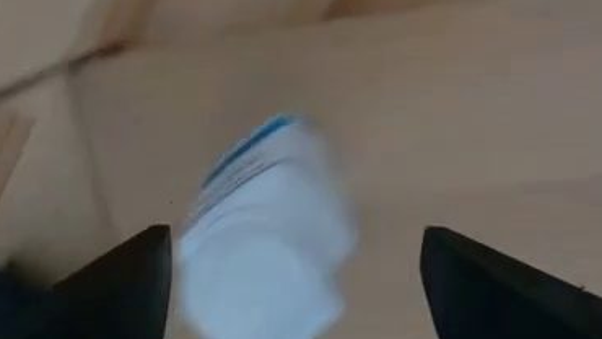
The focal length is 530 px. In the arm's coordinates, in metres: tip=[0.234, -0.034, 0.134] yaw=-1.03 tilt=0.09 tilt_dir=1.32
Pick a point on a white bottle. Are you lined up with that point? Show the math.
White bottle: pixel (270, 238)
Spot straight below the gripper: (299, 183)
Error right in the picture ≈ -0.007 m
Error up in the picture ≈ -0.008 m
Picture right, in the arm's axes = (cos(yaw), sin(yaw)) = (cos(-1.03), sin(-1.03)) = (0.515, -0.857)
Picture up, in the arm's axes = (-sin(yaw), cos(yaw)) = (0.857, 0.515)
Move = error right × picture right + error up × picture up = -0.007 × (0.515, -0.857) + (-0.008) × (0.857, 0.515) = (-0.010, 0.002) m
Goal = tip + move = (0.234, -0.034) + (-0.010, 0.002) = (0.224, -0.032) m
Distance to move = √((-0.010)² + 0.002²) = 0.010 m
Lined up (within 0.02 m)? 0.010 < 0.02, so yes
